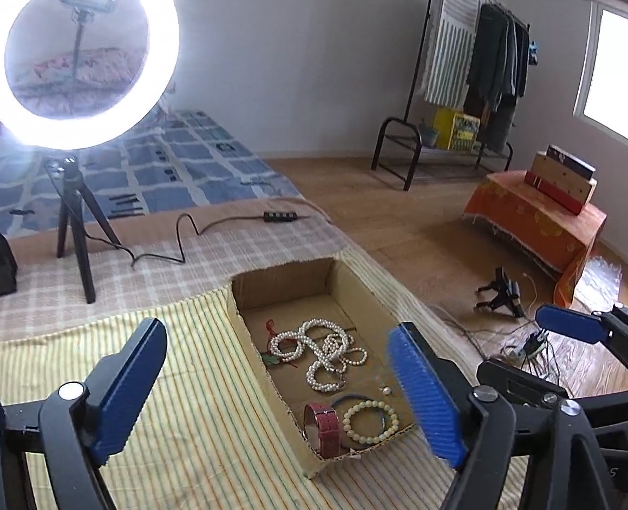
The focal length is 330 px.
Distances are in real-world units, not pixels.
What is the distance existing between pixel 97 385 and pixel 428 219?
1.706 meters

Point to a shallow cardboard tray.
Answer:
[244,322]

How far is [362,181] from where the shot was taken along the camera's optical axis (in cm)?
188.6

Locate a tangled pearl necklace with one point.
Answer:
[324,349]

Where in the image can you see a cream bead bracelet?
(371,422)

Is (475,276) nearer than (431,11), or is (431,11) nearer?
(475,276)

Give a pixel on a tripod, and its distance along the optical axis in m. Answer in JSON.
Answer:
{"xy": [76, 51], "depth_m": 0.255}

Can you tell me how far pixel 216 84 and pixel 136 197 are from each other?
110.4 centimetres

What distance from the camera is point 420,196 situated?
1.872m

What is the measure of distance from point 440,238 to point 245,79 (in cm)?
126.7

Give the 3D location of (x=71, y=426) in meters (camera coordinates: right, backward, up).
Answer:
(-0.054, -0.054, -0.042)

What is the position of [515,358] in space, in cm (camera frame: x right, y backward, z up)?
(64.6, -88.6, -33.2)

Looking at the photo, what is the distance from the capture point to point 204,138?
43.90 inches

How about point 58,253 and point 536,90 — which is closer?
point 58,253

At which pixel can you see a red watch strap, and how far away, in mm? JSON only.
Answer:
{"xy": [322, 427], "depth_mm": 269}

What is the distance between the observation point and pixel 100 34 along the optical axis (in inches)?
10.20

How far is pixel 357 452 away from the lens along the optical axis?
0.252 m

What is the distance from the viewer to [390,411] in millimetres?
345

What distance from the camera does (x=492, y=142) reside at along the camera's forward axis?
218.2cm

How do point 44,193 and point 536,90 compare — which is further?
point 536,90

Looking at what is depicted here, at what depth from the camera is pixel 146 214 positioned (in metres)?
0.591

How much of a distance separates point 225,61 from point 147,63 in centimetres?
137.4
